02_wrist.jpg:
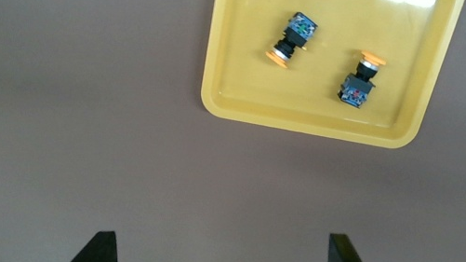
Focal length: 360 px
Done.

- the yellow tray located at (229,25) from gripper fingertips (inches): 15.9
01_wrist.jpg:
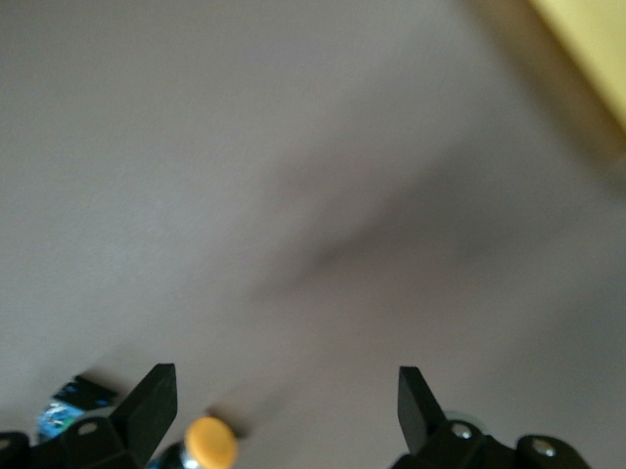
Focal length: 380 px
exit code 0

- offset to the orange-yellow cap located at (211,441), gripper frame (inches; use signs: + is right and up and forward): (-2.3, -3.6, 3.3)
